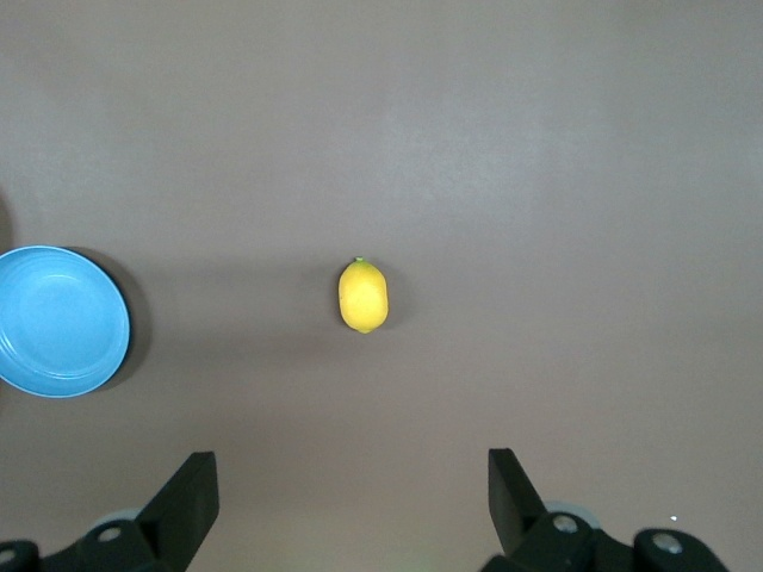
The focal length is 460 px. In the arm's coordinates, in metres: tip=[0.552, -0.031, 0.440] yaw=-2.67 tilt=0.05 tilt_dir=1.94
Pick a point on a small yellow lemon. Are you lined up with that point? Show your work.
Small yellow lemon: pixel (363, 296)
Where the gripper would land: (373, 285)
Error right in the picture ≈ -0.013 m
Error up in the picture ≈ -0.012 m
Picture right, in the arm's axes = (cos(yaw), sin(yaw)) = (cos(-2.67), sin(-2.67)) = (-0.891, -0.454)
Picture up, in the arm's axes = (-sin(yaw), cos(yaw)) = (0.454, -0.891)
Move = error right * picture right + error up * picture up = -0.013 * (-0.891, -0.454) + (-0.012) * (0.454, -0.891) = (0.006, 0.017) m
Goal = tip + move = (0.552, -0.031) + (0.006, 0.017) = (0.558, -0.014) m
Length of the move = sqrt(0.006^2 + 0.017^2) = 0.018 m
Lined up (within 0.02 m)? 0.018 < 0.02, so yes
